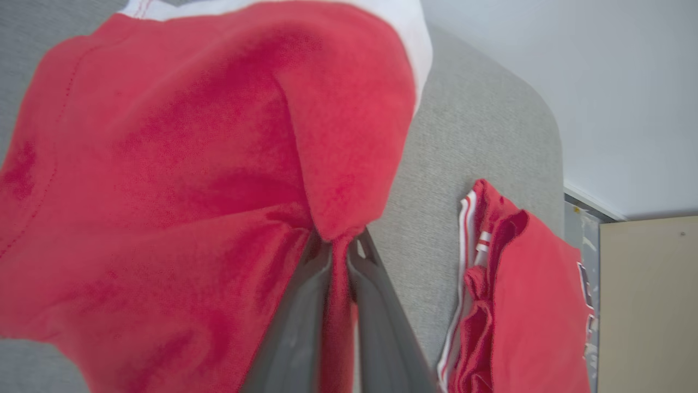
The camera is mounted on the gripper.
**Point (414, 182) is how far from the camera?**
21.5 cm.

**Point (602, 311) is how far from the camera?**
79.5 cm.

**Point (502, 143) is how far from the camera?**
27.4 cm.

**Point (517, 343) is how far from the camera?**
19.0 cm.

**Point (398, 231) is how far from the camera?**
20.2 cm.

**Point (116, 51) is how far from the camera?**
13.2 cm.

